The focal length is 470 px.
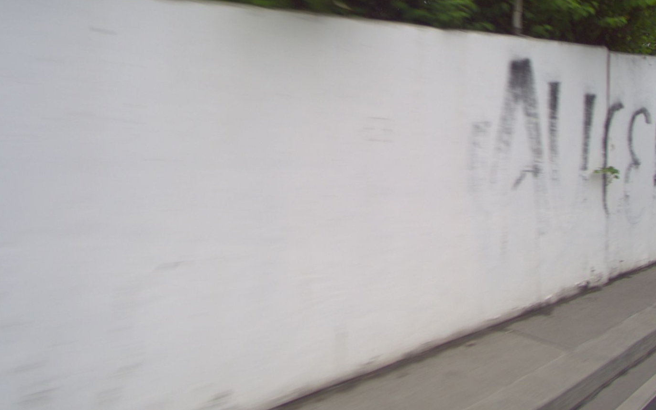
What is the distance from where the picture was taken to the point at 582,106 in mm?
5091

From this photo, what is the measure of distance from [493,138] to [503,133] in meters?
0.16

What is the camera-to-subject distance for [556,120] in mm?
4720

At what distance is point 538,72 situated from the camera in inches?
175

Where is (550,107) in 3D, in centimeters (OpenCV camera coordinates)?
(228, -96, 462)

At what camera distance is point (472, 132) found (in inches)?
153

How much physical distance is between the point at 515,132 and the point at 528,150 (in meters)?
0.26

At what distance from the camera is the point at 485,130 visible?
158 inches

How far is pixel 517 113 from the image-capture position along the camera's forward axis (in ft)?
14.1

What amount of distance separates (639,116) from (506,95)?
3.37m

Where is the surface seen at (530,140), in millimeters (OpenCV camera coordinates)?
(1967, -606, 4433)

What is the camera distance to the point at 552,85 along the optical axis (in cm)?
465

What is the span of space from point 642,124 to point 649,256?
72.3 inches

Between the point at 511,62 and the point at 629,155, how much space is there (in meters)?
3.08

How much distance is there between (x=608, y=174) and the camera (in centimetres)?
559

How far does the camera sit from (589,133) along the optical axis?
5.21 metres

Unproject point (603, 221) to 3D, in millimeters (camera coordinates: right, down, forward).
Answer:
(3343, 198, 5519)
